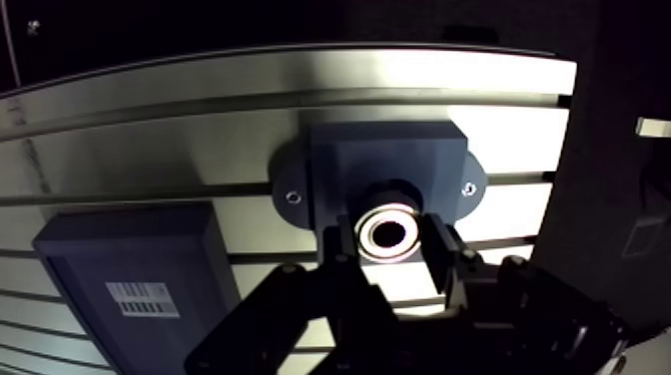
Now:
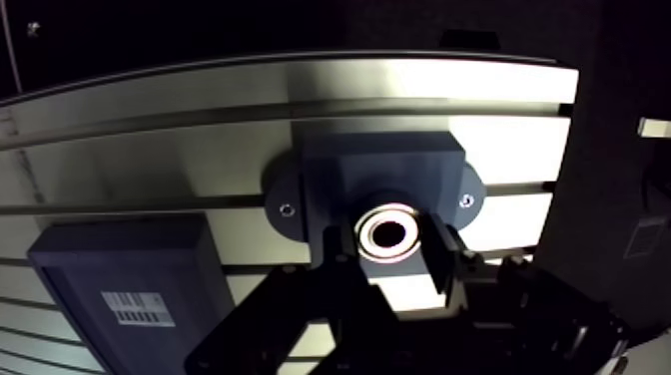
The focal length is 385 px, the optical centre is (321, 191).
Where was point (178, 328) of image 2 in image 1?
[182, 319]
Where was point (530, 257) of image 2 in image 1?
[530, 249]
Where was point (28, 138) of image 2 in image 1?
[33, 128]
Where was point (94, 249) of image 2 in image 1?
[100, 237]
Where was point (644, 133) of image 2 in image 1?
[642, 132]
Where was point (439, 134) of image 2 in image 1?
[443, 123]
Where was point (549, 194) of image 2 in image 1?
[549, 184]
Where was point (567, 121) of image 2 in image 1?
[566, 112]
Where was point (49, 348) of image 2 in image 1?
[51, 342]
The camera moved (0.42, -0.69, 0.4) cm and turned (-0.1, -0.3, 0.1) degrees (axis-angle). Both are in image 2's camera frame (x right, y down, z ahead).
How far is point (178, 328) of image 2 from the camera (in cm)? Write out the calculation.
Same point in image 1: (182, 319)
Lens distortion: too large to triangulate
Estimated depth ≈ 25.5 cm
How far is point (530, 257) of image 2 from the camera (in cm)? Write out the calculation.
Same point in image 1: (530, 249)
Lens distortion: too large to triangulate
Estimated depth ≈ 23.6 cm
